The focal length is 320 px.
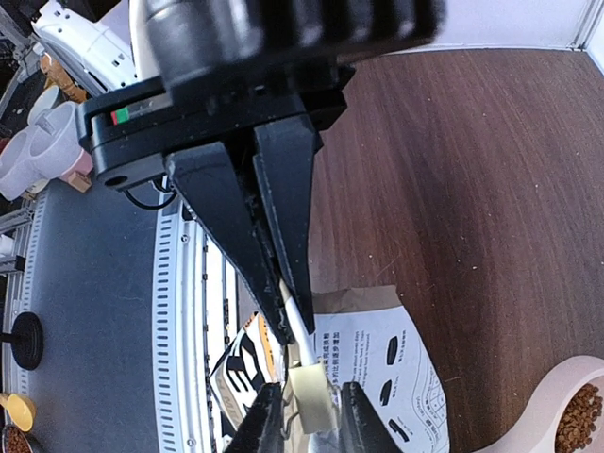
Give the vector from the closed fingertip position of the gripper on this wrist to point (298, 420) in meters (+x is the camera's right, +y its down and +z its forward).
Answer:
(-0.004, 0.010, 0.000)

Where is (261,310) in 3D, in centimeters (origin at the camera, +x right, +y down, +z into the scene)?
(-1.6, 3.0, 10.9)

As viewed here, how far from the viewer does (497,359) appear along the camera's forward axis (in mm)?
296

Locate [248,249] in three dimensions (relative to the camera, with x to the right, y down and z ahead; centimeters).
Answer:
(-1.9, 0.8, 10.2)

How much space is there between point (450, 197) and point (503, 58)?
1.011 feet

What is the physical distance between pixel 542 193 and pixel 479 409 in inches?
11.13

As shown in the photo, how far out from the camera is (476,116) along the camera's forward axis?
405 mm

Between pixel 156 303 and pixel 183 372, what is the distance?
0.334ft

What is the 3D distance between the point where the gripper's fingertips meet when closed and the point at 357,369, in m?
0.070

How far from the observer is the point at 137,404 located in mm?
349

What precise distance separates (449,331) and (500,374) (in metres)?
0.083

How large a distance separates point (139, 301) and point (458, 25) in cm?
69.8

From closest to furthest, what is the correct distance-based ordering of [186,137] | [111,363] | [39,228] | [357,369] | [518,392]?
[186,137]
[357,369]
[518,392]
[111,363]
[39,228]

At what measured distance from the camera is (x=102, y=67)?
27.3cm

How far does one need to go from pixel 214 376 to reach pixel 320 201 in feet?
0.862

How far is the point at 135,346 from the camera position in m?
0.379

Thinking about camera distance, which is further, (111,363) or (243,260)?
(111,363)

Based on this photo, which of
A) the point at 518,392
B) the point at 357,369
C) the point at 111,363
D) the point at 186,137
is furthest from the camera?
the point at 111,363

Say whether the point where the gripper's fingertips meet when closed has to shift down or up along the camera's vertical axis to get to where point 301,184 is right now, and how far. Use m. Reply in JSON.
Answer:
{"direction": "up", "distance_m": 0.067}

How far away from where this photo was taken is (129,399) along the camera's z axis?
1.160 ft

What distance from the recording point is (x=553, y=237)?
326mm

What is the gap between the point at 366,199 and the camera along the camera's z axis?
39.4 centimetres

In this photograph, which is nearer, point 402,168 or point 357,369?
point 357,369

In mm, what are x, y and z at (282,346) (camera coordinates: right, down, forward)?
(-9, 46, 113)

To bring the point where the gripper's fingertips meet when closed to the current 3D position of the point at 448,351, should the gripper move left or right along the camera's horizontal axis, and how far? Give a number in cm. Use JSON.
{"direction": "right", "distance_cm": 15.5}

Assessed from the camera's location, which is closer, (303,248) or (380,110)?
(303,248)

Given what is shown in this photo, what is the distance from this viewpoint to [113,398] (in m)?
0.357
